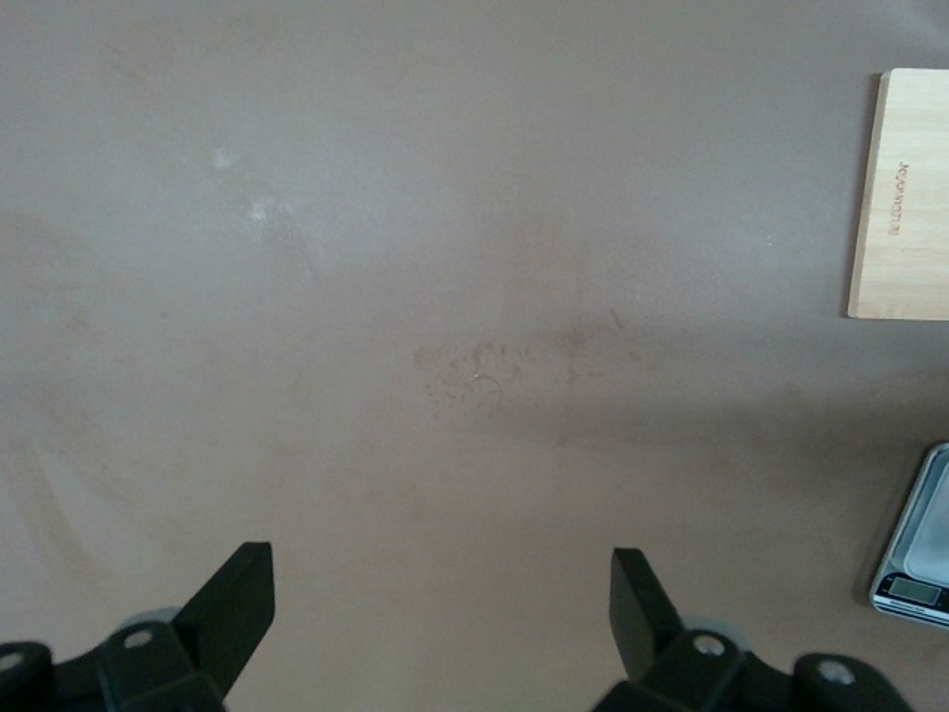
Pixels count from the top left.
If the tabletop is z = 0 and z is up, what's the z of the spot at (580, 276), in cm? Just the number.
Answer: 0.0
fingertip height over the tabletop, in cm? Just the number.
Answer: 44.3
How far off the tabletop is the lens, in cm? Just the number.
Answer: 59.4
